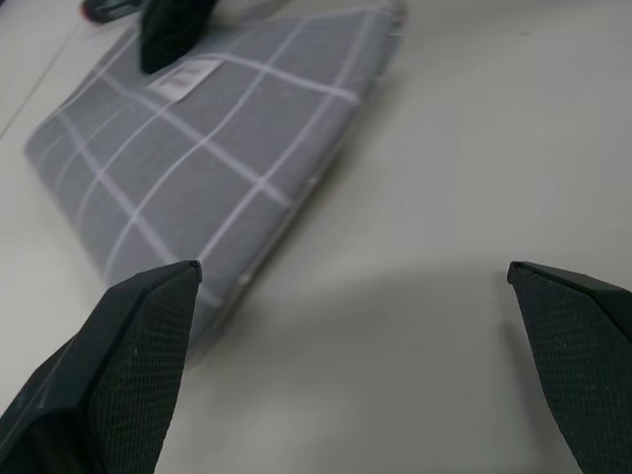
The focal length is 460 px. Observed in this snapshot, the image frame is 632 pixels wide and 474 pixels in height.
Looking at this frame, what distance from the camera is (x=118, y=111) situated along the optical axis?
20.8 cm

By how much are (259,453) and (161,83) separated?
0.167m

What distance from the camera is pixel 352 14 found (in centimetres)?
15.3

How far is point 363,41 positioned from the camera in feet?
0.469

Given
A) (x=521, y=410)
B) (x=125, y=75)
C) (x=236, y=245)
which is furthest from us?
(x=125, y=75)

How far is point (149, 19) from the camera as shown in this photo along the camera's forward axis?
0.216 m

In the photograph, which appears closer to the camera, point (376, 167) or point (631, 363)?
point (631, 363)

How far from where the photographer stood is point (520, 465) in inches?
3.46

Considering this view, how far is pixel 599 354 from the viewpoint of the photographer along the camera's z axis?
7.1cm

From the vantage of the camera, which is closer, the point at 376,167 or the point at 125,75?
the point at 376,167

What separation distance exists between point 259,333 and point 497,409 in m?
0.060

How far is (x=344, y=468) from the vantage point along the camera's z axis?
97 mm

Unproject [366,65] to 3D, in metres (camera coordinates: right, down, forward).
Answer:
(0.015, -0.051, 0.136)

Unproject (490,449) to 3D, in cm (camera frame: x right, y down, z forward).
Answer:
(3.5, 4.2, 9.0)

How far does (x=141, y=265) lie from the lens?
14.0 cm

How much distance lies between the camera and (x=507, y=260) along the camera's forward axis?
110 millimetres

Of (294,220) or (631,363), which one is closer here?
(631,363)

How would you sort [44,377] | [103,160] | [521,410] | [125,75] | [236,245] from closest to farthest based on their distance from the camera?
[44,377], [521,410], [236,245], [103,160], [125,75]

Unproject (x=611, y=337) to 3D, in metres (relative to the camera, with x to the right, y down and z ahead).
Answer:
(0.045, 0.015, 0.068)

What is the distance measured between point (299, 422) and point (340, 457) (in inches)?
0.47

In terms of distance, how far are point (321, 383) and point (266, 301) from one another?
0.029 metres

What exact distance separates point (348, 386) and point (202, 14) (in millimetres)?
190

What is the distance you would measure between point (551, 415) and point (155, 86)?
0.645 feet
